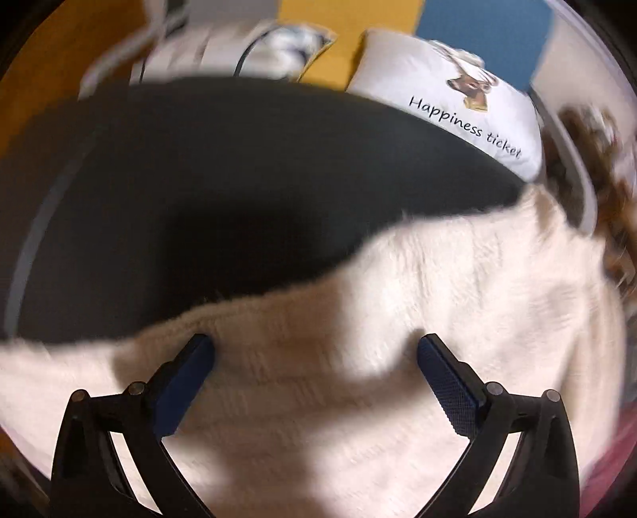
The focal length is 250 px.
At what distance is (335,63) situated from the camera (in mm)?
513

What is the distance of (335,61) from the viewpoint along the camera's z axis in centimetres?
51.4

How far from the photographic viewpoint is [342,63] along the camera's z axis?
1.685ft

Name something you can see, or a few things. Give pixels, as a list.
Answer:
- white cushion (458, 104)
- sweater (438, 303)

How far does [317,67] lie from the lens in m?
0.500

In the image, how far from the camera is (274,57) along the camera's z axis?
402 millimetres
